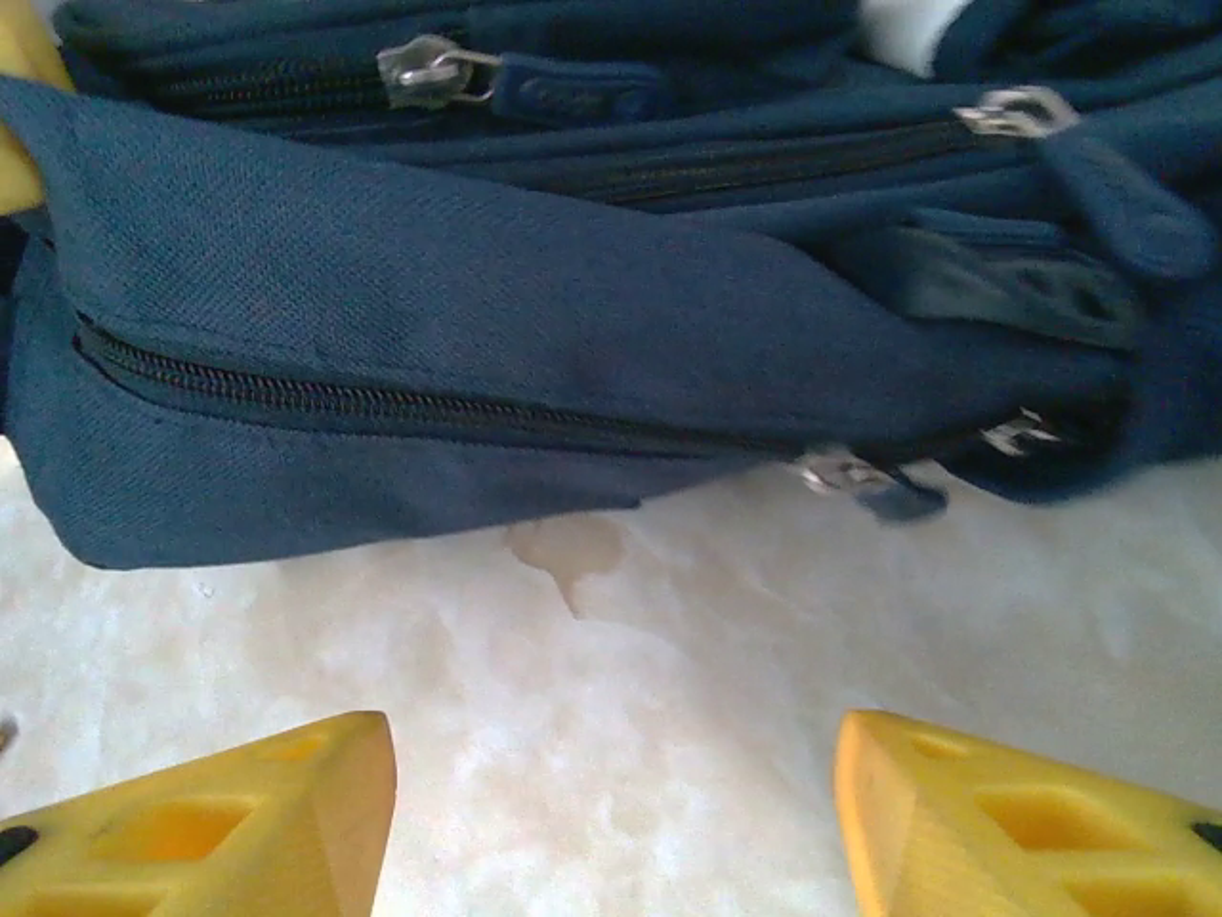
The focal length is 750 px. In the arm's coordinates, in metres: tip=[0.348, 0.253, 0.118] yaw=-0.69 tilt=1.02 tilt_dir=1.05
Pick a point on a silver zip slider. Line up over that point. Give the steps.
Silver zip slider: pixel (430, 71)
Spot straight below the gripper: (731, 832)
Gap right in the picture ≈ -0.018 m
Gap up in the picture ≈ 0.091 m
Picture right, in the arm's axes = (cos(yaw), sin(yaw)) = (cos(-0.69), sin(-0.69)) = (0.771, -0.637)
Picture up, in the arm's axes = (-sin(yaw), cos(yaw)) = (0.637, 0.771)
Move = gap right · picture right + gap up · picture up = -0.018 · (0.771, -0.637) + 0.091 · (0.637, 0.771) = (0.044, 0.082) m
Goal = tip + move = (0.348, 0.253) + (0.044, 0.082) = (0.392, 0.335) m
Length of the move = √(0.044² + 0.082²) = 0.093 m
Lined up to begin with (within 0.02 m)? 0.093 ≥ 0.02, so no
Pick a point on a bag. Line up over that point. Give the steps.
Bag: pixel (384, 268)
Spot straight below the gripper: (731, 832)
Gap right in the picture ≈ -0.024 m
Gap up in the picture ≈ 0.058 m
Picture right, in the arm's axes = (cos(yaw), sin(yaw)) = (cos(-0.69), sin(-0.69)) = (0.771, -0.637)
Picture up, in the arm's axes = (-sin(yaw), cos(yaw)) = (0.637, 0.771)
Move = gap right · picture right + gap up · picture up = -0.024 · (0.771, -0.637) + 0.058 · (0.637, 0.771) = (0.018, 0.060) m
Goal = tip + move = (0.348, 0.253) + (0.018, 0.060) = (0.366, 0.313) m
Length of the move = √(0.018² + 0.060²) = 0.063 m
Lined up to begin with (within 0.02 m)? 0.063 ≥ 0.02, so no
